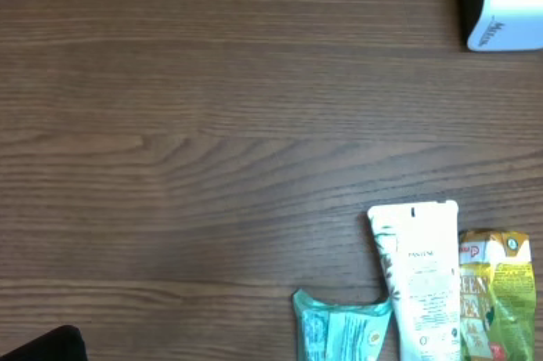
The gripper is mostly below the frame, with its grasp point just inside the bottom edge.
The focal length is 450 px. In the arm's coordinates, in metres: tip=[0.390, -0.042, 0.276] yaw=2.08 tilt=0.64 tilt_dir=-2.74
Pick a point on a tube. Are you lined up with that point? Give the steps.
Tube: at (413, 227)
Going straight down, the gripper lands at: (286, 294)
Gap right in the picture ≈ 0.099 m
Gap up in the picture ≈ 0.055 m
Picture right, in the arm's axes = (cos(yaw), sin(yaw)) = (cos(2.08), sin(2.08)) = (-0.487, 0.873)
Picture up, in the arm's axes = (-sin(yaw), cos(yaw)) = (-0.873, -0.487)
Move = gap right · picture right + gap up · picture up = 0.099 · (-0.487, 0.873) + 0.055 · (-0.873, -0.487) = (-0.096, 0.060) m
Goal = tip + move = (0.390, -0.042) + (-0.096, 0.060) = (0.294, 0.018) m
Distance to move = √((-0.096)² + 0.060²) = 0.113 m
Lined up (within 0.02 m)? 0.113 ≥ 0.02, so no
